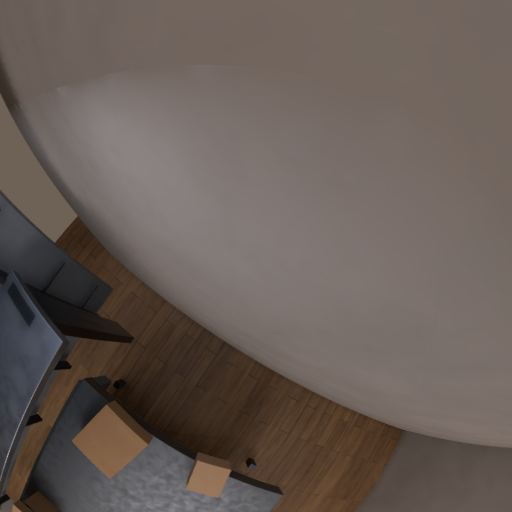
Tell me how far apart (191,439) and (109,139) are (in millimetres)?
2246

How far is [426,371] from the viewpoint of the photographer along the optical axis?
256 mm

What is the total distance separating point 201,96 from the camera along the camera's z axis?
0.121 meters

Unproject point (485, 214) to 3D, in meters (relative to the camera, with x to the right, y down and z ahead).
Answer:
(0.118, -0.021, 0.076)

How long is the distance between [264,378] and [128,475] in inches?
55.62

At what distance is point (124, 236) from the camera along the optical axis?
674 millimetres

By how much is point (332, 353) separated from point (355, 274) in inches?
12.10

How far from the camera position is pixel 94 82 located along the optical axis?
0.146 meters

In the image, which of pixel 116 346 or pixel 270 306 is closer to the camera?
pixel 270 306

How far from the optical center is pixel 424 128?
0.233 feet

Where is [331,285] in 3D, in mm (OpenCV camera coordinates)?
(75, 29, 220)

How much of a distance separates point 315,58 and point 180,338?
212.0 centimetres

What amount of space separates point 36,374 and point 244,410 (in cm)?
181.5

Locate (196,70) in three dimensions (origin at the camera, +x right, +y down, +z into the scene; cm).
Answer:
(-3.6, -11.1, 10.5)

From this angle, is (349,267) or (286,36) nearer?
(286,36)

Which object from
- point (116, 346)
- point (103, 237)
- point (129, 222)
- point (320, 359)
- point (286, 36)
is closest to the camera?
point (286, 36)

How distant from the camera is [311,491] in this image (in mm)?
1457

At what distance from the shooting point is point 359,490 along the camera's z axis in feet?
4.850

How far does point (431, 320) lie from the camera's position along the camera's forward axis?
167mm

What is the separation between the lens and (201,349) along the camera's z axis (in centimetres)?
190.1

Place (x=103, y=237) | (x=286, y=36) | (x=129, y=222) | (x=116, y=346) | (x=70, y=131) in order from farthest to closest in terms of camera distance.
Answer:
(x=116, y=346) → (x=103, y=237) → (x=129, y=222) → (x=70, y=131) → (x=286, y=36)

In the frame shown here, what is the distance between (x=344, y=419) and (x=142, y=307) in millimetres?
2286

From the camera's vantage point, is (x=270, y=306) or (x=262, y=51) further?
(x=270, y=306)
